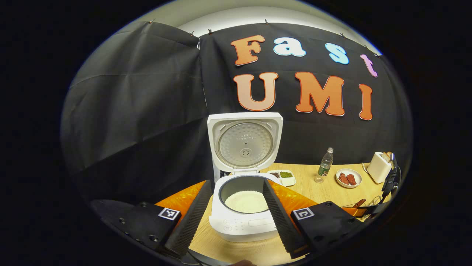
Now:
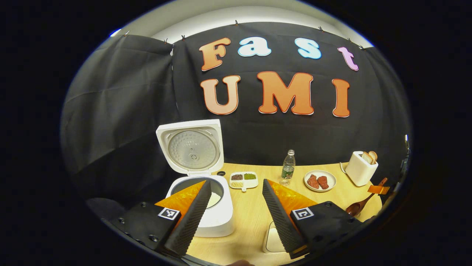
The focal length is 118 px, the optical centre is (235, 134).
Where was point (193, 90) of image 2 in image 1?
[223, 85]
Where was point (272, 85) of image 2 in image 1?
[309, 85]
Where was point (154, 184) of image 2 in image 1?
[176, 183]
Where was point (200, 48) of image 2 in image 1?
[232, 43]
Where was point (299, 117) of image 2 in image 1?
[332, 118]
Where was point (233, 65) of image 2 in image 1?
[270, 62]
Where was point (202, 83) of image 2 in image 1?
[235, 78]
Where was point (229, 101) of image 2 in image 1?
[266, 98]
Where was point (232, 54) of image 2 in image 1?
[267, 51]
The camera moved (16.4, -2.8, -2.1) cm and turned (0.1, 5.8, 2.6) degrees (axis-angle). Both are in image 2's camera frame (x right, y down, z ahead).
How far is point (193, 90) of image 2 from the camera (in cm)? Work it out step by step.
Match in image 1: (223, 85)
Lens distortion: too large to triangulate
Depth ≈ 90.4 cm
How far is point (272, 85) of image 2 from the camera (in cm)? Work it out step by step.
Match in image 1: (309, 85)
Lens distortion: too large to triangulate
Depth ≈ 65.1 cm
